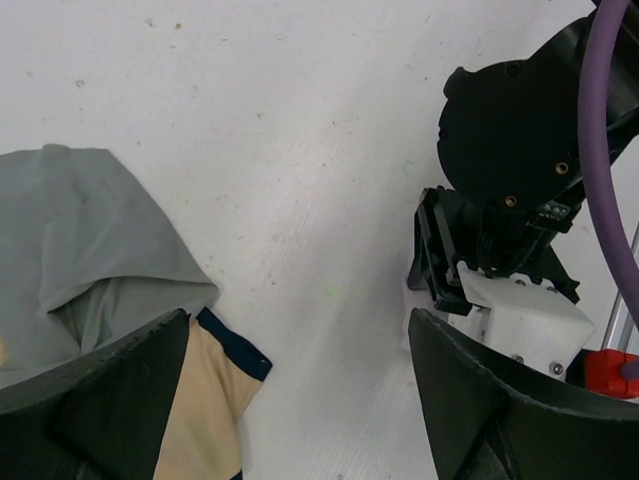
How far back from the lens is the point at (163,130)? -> 381mm
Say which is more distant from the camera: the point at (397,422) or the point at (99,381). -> the point at (397,422)
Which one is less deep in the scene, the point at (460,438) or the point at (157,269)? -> the point at (460,438)
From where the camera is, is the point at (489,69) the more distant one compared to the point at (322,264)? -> no
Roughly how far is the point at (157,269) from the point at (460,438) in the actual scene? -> 288mm
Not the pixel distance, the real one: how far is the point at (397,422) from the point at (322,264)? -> 146mm
